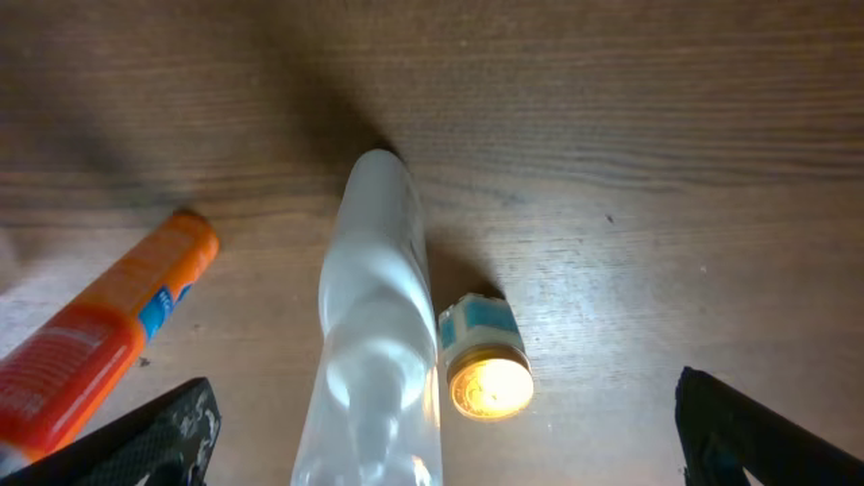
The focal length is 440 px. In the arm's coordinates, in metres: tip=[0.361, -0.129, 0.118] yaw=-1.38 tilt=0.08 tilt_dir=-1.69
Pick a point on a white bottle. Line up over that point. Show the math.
White bottle: pixel (370, 443)
Spot straight below the gripper: (424, 373)
Error right in the picture ≈ -0.012 m
Error up in the picture ≈ -0.004 m
Picture right, in the arm's axes = (cos(yaw), sin(yaw)) = (cos(-1.38), sin(-1.38)) = (0.190, -0.982)
Picture up, in the arm's axes = (-sin(yaw), cos(yaw)) = (0.982, 0.190)
Move = error right × picture right + error up × picture up = -0.012 × (0.190, -0.982) + (-0.004) × (0.982, 0.190) = (-0.006, 0.011) m
Goal = tip + move = (0.361, -0.129) + (-0.006, 0.011) = (0.355, -0.118) m
Length of the move = √((-0.006)² + 0.011²) = 0.013 m
Lined up to begin with (within 0.02 m)? 0.013 < 0.02, so yes
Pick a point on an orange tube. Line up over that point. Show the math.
Orange tube: pixel (64, 369)
Spot straight below the gripper: (424, 373)
Error right in the picture ≈ -0.099 m
Error up in the picture ≈ -0.012 m
Picture right, in the arm's axes = (cos(yaw), sin(yaw)) = (cos(-1.38), sin(-1.38)) = (0.190, -0.982)
Picture up, in the arm's axes = (-sin(yaw), cos(yaw)) = (0.982, 0.190)
Move = error right × picture right + error up × picture up = -0.099 × (0.190, -0.982) + (-0.012) × (0.982, 0.190) = (-0.031, 0.095) m
Goal = tip + move = (0.361, -0.129) + (-0.031, 0.095) = (0.330, -0.034) m
Length of the move = √((-0.031)² + 0.095²) = 0.100 m
Lined up to begin with (within 0.02 m)? 0.100 ≥ 0.02, so no
